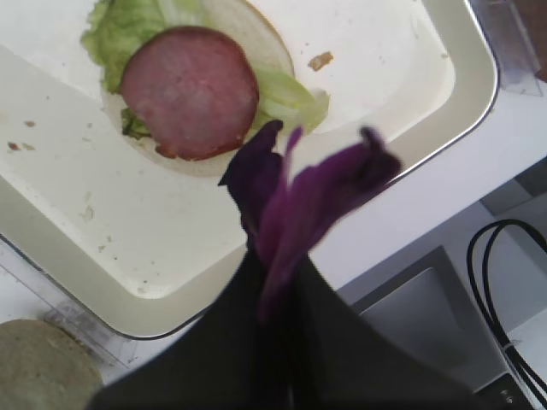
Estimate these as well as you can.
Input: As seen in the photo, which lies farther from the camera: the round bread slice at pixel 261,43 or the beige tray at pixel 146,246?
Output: the beige tray
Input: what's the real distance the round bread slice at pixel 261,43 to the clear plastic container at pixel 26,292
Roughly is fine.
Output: around 20 centimeters
